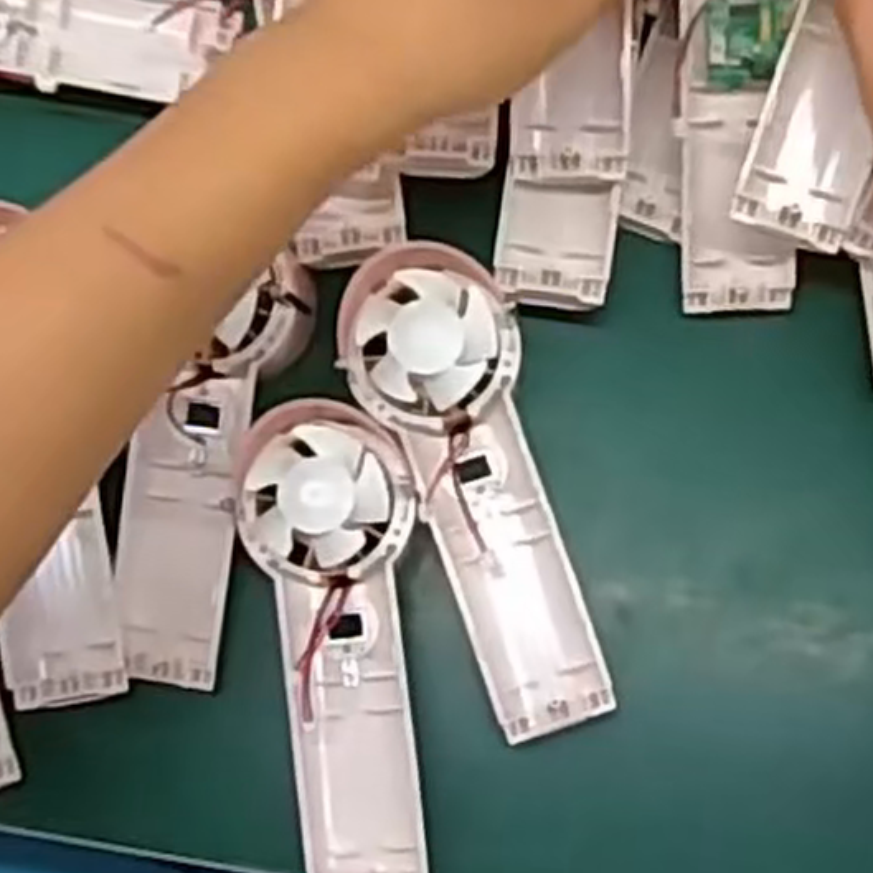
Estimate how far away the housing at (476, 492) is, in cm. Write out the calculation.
Edge pixels: (390, 248), (596, 720)
Real size ≈ 18.4 cm
Size in the image = sqrt((596 - 390)^2 + (720 - 248)^2) = 515 px
Focal length ≈ 1240 px
Distance = focal length * real size / size in the image = 1240 * 18.4 / 515 = 44.3 cm
